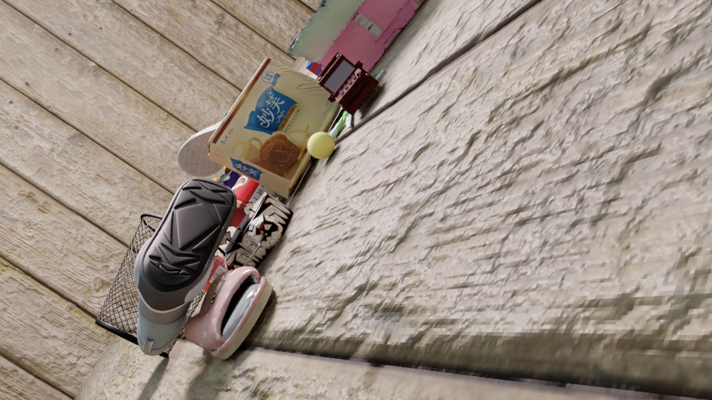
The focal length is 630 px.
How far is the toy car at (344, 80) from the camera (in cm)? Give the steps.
Opposite edges: (327, 65), (368, 98)
Actual size parallel to the image plane: about 7.9 cm
Size in the image = sqrt((368 - 327)^2 + (98 - 65)^2) = 53 px
Distance from the camera = focal length * actual size / size in the image = 630 * 7.9 / 53 = 93.9 cm
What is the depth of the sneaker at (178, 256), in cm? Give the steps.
Opposite edges: (222, 185), (140, 349)
Actual size parallel to the image plane: about 25.8 cm
Size in the image = sqrt((222 - 140)^2 + (349 - 185)^2) = 183 px
Distance from the camera = focal length * actual size / size in the image = 630 * 25.8 / 183 = 88.8 cm
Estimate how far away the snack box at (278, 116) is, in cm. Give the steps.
Opposite edges: (301, 72), (245, 176)
Actual size parallel to the image plane: about 19.6 cm
Size in the image = sqrt((301 - 245)^2 + (176 - 72)^2) = 118 px
Distance from the camera = focal length * actual size / size in the image = 630 * 19.6 / 118 = 104.6 cm
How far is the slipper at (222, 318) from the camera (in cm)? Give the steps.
Opposite edges: (255, 268), (203, 348)
Actual size parallel to the image plane: about 12.3 cm
Size in the image = sqrt((255 - 203)^2 + (348 - 268)^2) = 95 px
Distance from the camera = focal length * actual size / size in the image = 630 * 12.3 / 95 = 81.6 cm
